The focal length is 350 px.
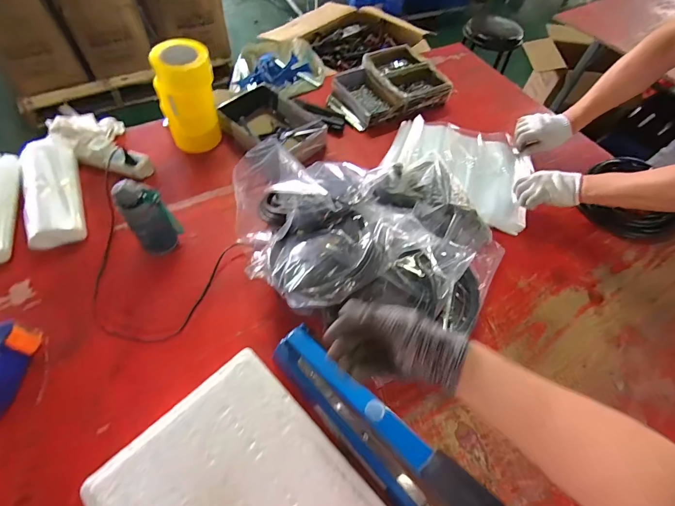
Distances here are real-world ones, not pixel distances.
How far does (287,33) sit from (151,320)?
1223 millimetres

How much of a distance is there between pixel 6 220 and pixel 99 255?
18.7cm

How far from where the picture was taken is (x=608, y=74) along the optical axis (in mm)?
844

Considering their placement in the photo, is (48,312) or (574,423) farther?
(48,312)

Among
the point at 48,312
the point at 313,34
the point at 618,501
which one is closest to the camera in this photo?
the point at 618,501

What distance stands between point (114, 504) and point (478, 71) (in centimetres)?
129.3

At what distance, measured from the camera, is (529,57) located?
2014 millimetres

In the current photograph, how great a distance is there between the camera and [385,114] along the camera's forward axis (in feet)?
3.237

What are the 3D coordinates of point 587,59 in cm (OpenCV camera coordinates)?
(111.4, -86.3, 157.1)

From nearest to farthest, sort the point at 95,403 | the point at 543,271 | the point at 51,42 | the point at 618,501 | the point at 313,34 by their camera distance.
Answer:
the point at 618,501
the point at 95,403
the point at 543,271
the point at 313,34
the point at 51,42

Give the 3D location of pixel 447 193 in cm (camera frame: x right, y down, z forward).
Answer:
(24.0, -13.1, 77.1)

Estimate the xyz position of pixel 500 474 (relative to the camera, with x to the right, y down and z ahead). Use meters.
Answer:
(0.262, 0.356, 0.567)

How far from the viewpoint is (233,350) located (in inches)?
25.17

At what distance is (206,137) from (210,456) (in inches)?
26.73

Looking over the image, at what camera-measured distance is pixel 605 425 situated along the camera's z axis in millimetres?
294

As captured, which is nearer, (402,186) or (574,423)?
(574,423)

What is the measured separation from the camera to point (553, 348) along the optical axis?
0.674 meters

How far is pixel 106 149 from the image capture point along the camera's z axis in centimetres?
78.1

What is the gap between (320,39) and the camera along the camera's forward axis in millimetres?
1341

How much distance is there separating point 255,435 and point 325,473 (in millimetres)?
113

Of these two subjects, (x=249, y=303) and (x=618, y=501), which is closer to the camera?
(x=618, y=501)

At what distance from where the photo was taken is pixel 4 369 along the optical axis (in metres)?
0.544

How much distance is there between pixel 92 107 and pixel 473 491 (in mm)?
2133
